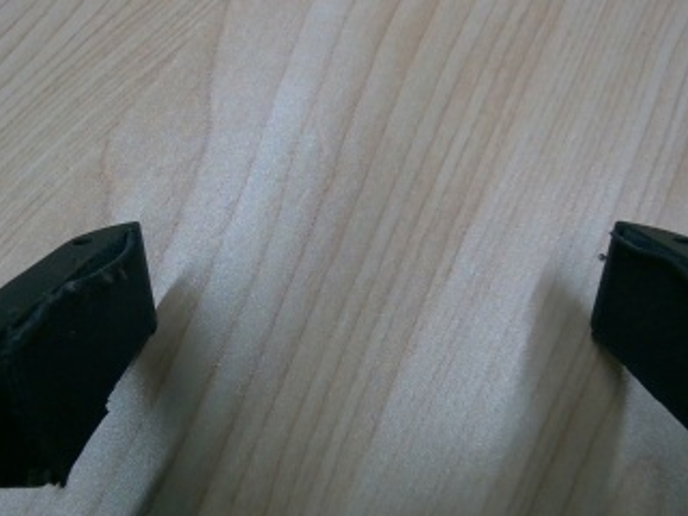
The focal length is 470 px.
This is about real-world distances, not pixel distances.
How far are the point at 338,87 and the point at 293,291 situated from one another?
2.14 inches

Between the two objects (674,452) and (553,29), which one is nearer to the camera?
(674,452)

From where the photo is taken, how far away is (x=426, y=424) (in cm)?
8.9

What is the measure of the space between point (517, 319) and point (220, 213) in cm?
6.8

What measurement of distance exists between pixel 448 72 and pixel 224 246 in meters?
0.072

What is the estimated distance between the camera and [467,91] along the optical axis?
11.8 cm

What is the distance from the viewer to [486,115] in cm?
11.5

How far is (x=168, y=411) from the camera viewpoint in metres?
0.089

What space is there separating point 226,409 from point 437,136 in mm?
77

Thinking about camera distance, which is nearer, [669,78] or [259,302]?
[259,302]

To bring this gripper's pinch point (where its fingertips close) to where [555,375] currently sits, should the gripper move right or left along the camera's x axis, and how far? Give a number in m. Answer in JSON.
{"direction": "right", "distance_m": 0.033}

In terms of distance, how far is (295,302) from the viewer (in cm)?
9.7

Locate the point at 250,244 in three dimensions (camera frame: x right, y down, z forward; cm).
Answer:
(-2.0, -0.3, 10.2)

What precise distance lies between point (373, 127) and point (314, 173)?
0.061 feet

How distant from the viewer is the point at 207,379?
0.299 feet

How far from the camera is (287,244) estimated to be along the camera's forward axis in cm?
10.2

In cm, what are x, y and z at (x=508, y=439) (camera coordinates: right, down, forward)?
(3.1, 3.4, 8.8)

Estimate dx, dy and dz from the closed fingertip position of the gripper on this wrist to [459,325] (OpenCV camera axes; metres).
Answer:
(0.014, 0.012, -0.016)

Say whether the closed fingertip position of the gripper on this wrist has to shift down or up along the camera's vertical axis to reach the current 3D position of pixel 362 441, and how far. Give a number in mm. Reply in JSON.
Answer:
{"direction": "down", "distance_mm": 32}

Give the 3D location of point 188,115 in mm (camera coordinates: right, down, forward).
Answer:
(-38, -35, 114)

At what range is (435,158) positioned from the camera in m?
0.110

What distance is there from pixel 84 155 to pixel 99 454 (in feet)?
0.219

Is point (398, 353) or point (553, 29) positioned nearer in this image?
point (398, 353)

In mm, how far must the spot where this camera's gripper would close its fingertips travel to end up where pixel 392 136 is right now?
31

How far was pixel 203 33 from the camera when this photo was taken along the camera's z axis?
0.123 metres
